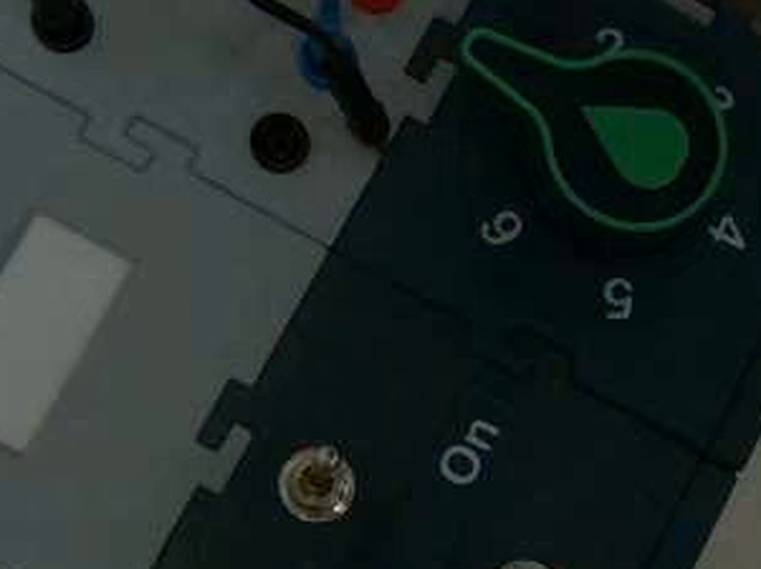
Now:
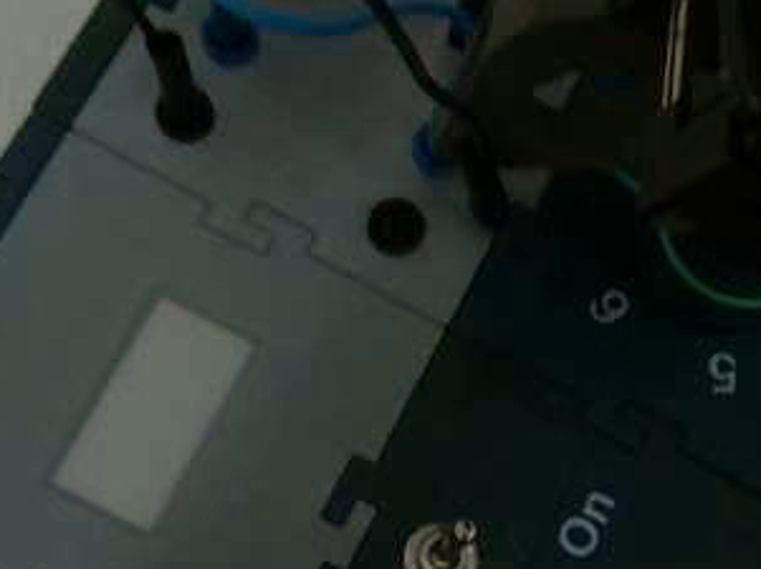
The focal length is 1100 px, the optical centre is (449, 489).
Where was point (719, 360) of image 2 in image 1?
[614, 285]
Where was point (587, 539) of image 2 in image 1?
[469, 468]
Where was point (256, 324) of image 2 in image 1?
[134, 243]
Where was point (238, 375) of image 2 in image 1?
[116, 294]
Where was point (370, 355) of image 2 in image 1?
[250, 275]
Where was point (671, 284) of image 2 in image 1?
[560, 205]
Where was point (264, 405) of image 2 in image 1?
[140, 326]
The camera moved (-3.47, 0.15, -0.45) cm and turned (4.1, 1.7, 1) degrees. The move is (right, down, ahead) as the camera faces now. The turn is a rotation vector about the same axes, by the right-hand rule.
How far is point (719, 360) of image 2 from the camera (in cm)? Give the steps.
In image 1: (614, 285)
Lens distortion: small
Without the rotation = (614, 285) rotated by (-4.1, -1.7, -1) degrees = (576, 364)
Parallax in x = 576 − 719 = -143 px
Pixels from centre = 576 − 449 = 127 px
Depth = (focal length × move right − pixels from centre × move ahead) ÷ parallax = (1100 × (-3.47) − 127 × (-0.45)) ÷ (-143) = (-3817 − (-57.15)) ÷ (-143) = -3759.85 ÷ (-143) = 26.3 cm
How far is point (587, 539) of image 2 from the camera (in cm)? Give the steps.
In image 1: (469, 468)
Lens distortion: small
Without the rotation = (469, 468) rotated by (-4.1, -1.7, -1) degrees = (437, 547)
Parallax in x = 437 − 587 = -150 px
Pixels from centre = 437 − 449 = -12 px
Depth = (focal length × move right − pixels from centre × move ahead) ÷ parallax = (1100 × (-3.47) − (-12) × (-0.45)) ÷ (-150) = (-3817 − 5.4) ÷ (-150) = -3822.4 ÷ (-150) = 25.5 cm
